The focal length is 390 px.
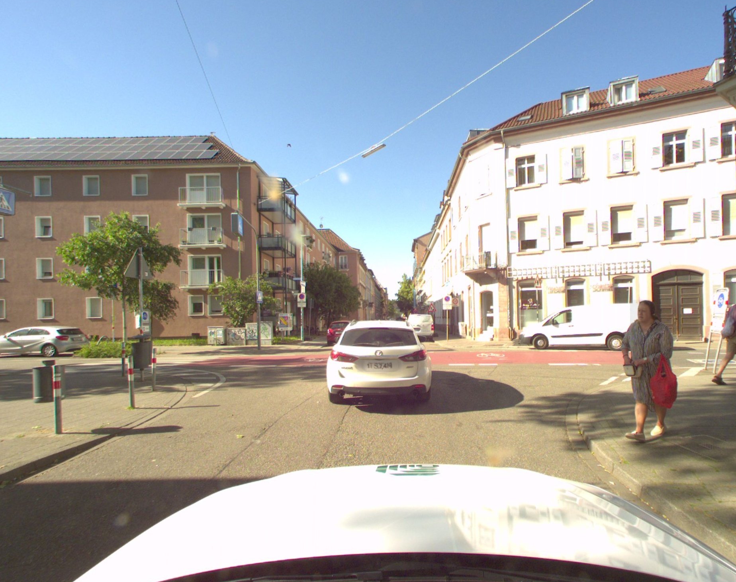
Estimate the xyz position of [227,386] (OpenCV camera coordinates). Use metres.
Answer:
(-3.10, 2.13, 8.86)

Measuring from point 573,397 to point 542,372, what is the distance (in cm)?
312

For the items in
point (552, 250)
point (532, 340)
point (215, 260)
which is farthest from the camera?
point (215, 260)

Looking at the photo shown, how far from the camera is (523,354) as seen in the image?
13.5 meters

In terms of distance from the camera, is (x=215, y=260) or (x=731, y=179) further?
(x=215, y=260)

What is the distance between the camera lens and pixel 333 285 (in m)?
36.2

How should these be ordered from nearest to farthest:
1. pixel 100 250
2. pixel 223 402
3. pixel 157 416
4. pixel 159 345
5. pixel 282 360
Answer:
1. pixel 157 416
2. pixel 223 402
3. pixel 282 360
4. pixel 100 250
5. pixel 159 345

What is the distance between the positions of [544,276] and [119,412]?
20.4m

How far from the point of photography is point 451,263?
1395 inches

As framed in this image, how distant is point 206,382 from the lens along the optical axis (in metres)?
9.47

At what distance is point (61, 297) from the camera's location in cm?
2872

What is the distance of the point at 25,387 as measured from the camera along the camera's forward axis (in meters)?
9.32

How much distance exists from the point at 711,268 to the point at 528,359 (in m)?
13.1

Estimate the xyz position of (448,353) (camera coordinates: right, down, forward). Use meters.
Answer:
(3.26, 2.46, 15.00)

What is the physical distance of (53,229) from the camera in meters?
29.0

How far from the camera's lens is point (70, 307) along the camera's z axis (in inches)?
1125

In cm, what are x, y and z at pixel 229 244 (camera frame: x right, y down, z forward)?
(-940, -308, 2796)

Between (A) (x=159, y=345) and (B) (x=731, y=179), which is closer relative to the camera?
(B) (x=731, y=179)

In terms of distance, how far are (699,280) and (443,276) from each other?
24.0m

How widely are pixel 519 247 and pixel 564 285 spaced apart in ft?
10.9

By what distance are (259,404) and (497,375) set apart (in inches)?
224

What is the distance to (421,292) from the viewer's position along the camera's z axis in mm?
72033
